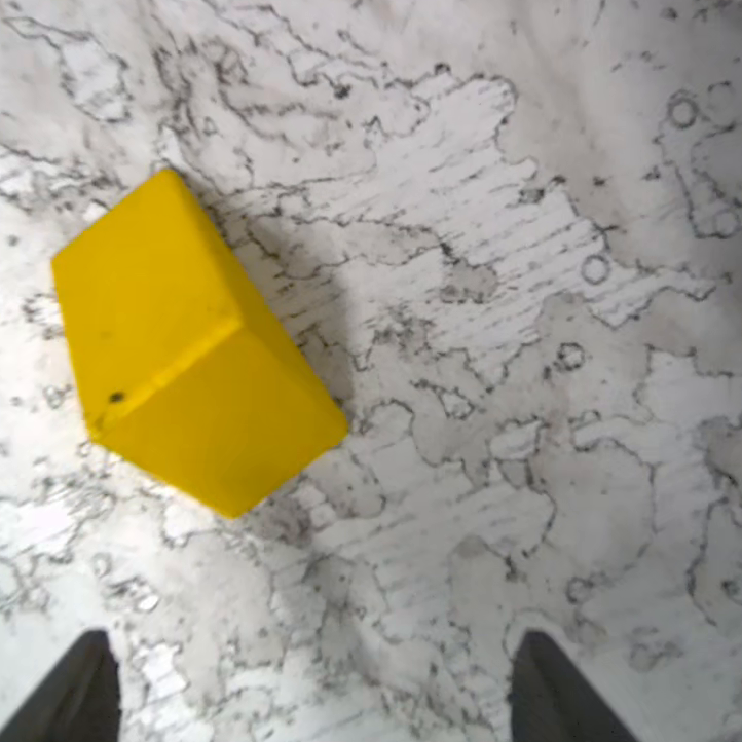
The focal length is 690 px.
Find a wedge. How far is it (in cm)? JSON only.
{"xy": [189, 341], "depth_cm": 10.4}
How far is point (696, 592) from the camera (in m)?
0.133
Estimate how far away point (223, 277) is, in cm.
10.7
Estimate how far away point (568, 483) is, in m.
0.132
